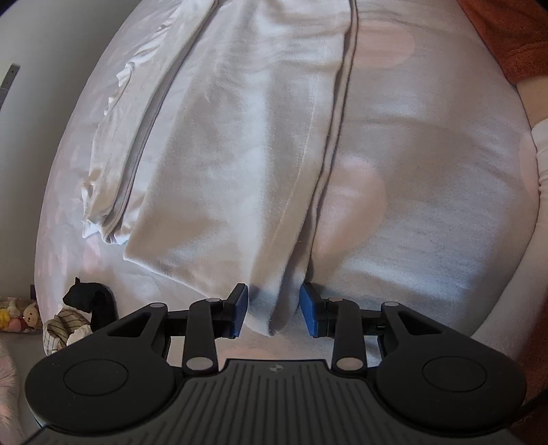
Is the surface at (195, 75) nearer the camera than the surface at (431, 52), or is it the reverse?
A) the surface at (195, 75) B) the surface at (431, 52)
B

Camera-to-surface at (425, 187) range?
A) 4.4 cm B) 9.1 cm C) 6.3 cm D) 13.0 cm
D

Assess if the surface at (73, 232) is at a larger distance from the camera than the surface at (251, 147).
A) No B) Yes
B

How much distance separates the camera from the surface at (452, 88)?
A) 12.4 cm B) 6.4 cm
A

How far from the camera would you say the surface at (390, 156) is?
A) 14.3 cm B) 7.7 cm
A

